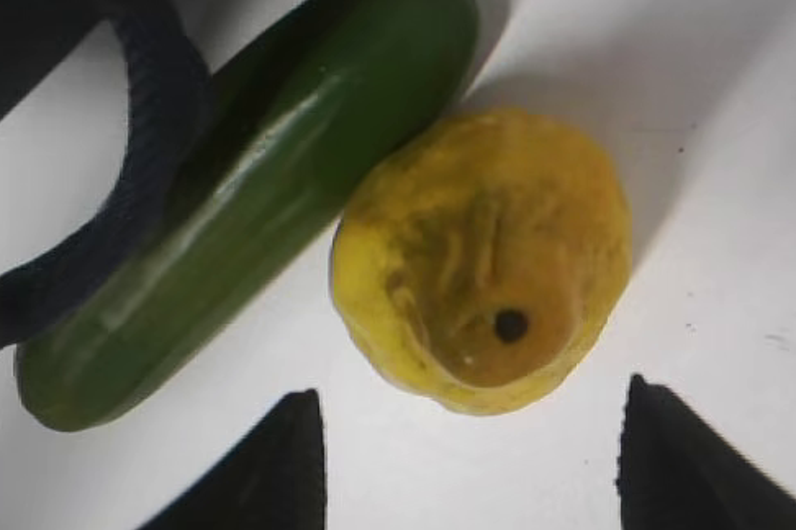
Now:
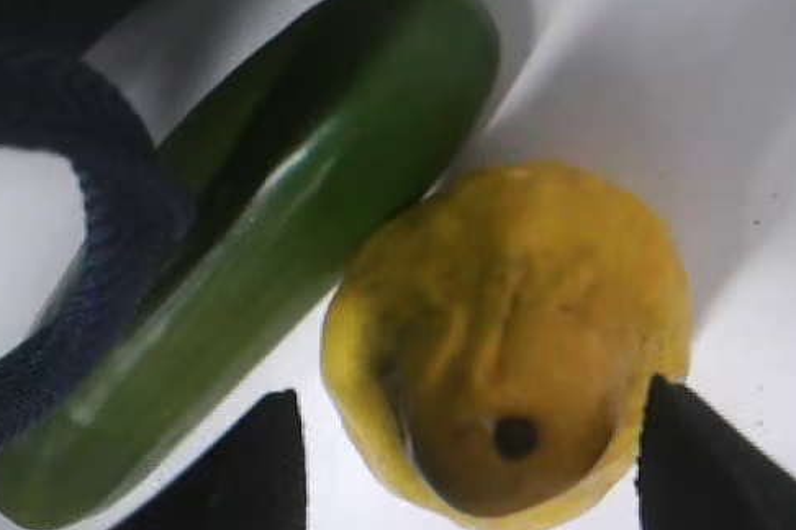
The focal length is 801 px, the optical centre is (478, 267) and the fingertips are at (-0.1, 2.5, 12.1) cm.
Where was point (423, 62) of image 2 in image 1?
[415, 23]
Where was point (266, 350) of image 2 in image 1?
[277, 269]
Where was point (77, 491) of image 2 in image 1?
[95, 397]
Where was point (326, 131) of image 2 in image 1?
[334, 80]
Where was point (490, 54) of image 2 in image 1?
[472, 24]
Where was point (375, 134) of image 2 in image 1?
[375, 84]
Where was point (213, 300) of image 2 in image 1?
[233, 218]
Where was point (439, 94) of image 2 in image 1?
[429, 49]
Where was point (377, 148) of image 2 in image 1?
[376, 95]
